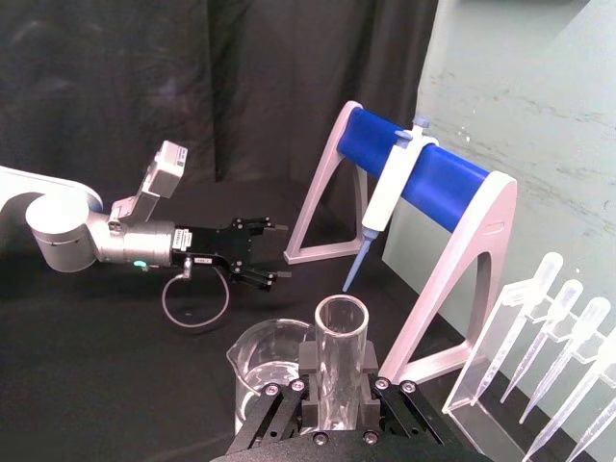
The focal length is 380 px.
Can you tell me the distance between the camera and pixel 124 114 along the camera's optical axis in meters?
0.743

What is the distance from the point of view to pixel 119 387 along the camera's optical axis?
41.8 cm

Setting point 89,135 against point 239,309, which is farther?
point 89,135

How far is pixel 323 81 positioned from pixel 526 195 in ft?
1.640

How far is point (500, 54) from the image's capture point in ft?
2.443

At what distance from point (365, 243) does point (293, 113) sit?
1.719 ft

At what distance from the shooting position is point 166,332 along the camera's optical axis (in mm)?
492

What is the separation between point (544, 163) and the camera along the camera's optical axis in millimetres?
699

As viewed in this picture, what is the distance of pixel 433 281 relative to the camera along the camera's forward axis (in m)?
0.393

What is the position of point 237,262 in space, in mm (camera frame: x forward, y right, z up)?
(467, -86, -38)

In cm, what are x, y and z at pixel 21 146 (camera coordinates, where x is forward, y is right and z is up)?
(70.2, -53.4, 15.9)

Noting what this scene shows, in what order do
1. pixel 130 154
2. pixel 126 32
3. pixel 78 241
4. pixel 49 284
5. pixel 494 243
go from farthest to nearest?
pixel 130 154, pixel 126 32, pixel 49 284, pixel 78 241, pixel 494 243

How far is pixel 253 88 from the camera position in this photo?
832mm

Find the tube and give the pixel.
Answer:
(338,362)

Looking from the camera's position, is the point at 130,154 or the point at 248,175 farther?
the point at 248,175

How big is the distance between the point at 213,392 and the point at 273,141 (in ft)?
2.090

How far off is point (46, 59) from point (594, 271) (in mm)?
1014

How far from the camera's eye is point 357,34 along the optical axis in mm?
831
